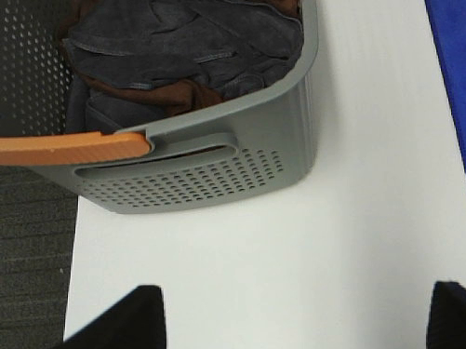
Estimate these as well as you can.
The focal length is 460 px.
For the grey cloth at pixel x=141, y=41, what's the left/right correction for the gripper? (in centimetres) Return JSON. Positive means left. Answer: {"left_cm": 15.3}
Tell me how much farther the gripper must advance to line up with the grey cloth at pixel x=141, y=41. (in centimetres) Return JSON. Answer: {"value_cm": 40.4}
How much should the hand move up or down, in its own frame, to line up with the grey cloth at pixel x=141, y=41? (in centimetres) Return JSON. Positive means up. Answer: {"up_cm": 5.2}
